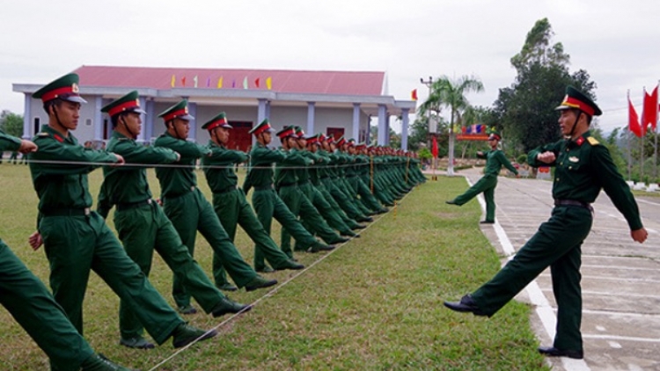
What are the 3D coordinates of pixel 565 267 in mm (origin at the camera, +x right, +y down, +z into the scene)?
(1787, 625, 4957)

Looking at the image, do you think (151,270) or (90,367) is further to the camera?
(151,270)

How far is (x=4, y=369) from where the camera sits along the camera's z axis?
4.50 metres

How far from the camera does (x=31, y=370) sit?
4492mm

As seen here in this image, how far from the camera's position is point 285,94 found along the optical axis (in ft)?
123

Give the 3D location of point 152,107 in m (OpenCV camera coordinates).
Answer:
(-10.65, -4.68, 39.22)

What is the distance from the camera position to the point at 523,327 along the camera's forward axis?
18.1ft

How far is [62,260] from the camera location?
4.18 meters

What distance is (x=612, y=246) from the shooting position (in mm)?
10695

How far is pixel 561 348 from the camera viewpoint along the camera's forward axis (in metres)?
4.85

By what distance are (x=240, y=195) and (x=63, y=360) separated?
370cm

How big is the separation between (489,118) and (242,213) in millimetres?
49505

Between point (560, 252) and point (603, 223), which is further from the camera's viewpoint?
point (603, 223)

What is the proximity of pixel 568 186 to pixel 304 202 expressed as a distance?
4.95 meters

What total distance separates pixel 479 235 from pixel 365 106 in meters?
27.7

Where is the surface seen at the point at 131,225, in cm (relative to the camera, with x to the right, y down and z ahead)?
(-153, 31, 503)

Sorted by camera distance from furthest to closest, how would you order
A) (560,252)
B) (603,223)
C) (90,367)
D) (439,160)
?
(439,160)
(603,223)
(560,252)
(90,367)

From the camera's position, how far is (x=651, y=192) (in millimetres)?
31391

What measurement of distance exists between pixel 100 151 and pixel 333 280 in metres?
3.78

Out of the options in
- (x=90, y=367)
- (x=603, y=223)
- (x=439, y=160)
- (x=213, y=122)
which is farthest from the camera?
(x=439, y=160)

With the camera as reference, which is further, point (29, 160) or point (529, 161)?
point (529, 161)

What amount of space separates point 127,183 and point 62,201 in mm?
887

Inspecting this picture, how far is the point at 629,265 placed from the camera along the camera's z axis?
8969 millimetres
